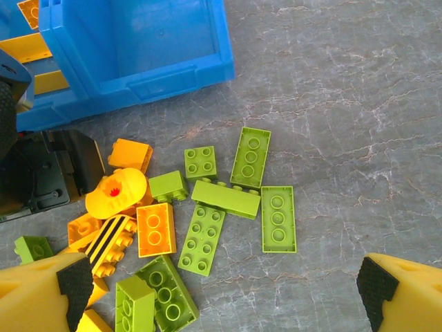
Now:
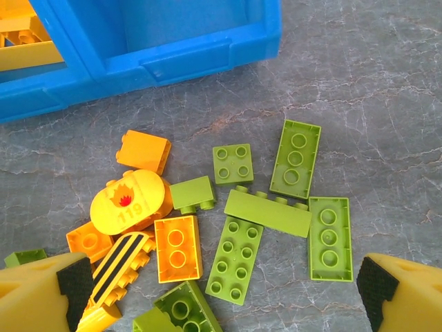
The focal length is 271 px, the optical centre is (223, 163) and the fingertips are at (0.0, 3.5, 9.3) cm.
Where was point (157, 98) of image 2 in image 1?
[143, 114]
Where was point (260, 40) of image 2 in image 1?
[218, 66]
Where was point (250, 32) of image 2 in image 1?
[210, 60]
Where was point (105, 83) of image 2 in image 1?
[99, 101]
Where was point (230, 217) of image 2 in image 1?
[198, 205]
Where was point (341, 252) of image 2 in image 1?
[288, 230]
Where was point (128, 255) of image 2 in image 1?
[114, 233]
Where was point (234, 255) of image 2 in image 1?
[201, 235]
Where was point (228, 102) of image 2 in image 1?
[199, 115]
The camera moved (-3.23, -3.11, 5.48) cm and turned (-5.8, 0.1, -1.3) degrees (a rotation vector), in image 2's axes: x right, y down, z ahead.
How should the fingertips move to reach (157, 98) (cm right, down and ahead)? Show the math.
In image 1: (143, 114)
Lens distortion: small, but the parallax is too slight for a reliable depth
Depth ≈ 26.4 cm
Right of the camera = (x - centre x) * depth / focal length = (157 - 223) * 26.4 / 271 = -6.4 cm
Down from the camera = (y - centre y) * depth / focal length = (98 - 163) * 26.4 / 271 = -6.3 cm
Offset = (right, down, depth) - fingertips = (-6.4, -6.3, 26.4) - (0.0, 3.5, 9.3) = (-6.4, -9.8, 17.1) cm
Would closing now pinch that exact spot? no
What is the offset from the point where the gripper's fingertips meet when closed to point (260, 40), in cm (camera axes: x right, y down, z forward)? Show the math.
In image 1: (218, 66)
Lens distortion: small
Corrected for the turn = (218, 66) rotated by (5.8, -0.1, 1.3) degrees = (220, 34)
Shift in x = 220 - 260 = -40 px
Pixels from centre = 220 - 223 = -3 px
Depth = (focal length * move right - pixels from centre * move ahead) / shift = (271 * (-3.23) - (-3) * 5.48) / (-40) = (-875.33 - (-16.44)) / (-40) = -858.89 / (-40) = 21.5 cm
Right of the camera = (x - centre x) * depth / focal length = (260 - 223) * 21.5 / 271 = 2.9 cm
Down from the camera = (y - centre y) * depth / focal length = (40 - 163) * 21.5 / 271 = -9.8 cm
Offset = (right, down, depth) - fingertips = (2.9, -9.8, 21.5) - (0.0, 3.5, 9.3) = (2.9, -13.3, 12.2) cm
Would closing now pinch that exact spot? no
